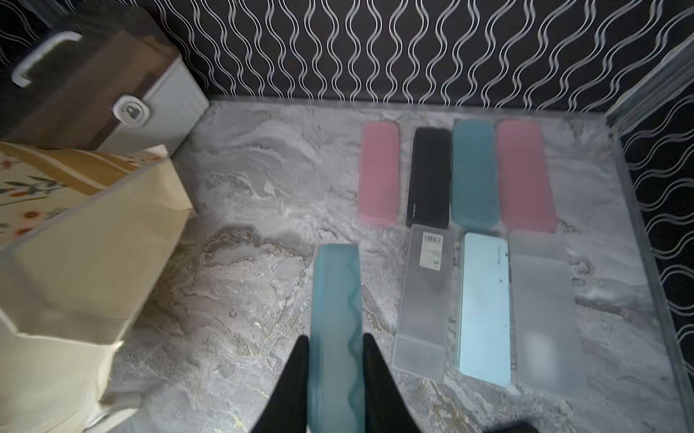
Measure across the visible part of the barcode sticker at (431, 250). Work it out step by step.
Actual size: about 5.7 cm
Opposite edges: (429, 269), (434, 233)
Size in the image = sqrt((434 - 429)^2 + (269 - 233)^2) = 36 px
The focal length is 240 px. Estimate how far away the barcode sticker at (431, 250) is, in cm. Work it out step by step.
Distance = focal length * actual size / size in the image = 240 * 5.7 / 36 = 38.0 cm
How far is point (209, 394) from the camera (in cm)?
38.5
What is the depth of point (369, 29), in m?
0.49
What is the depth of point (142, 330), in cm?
43.3
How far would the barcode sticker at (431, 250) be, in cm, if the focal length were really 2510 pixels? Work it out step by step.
Distance = focal length * actual size / size in the image = 2510 * 5.7 / 36 = 397.4 cm
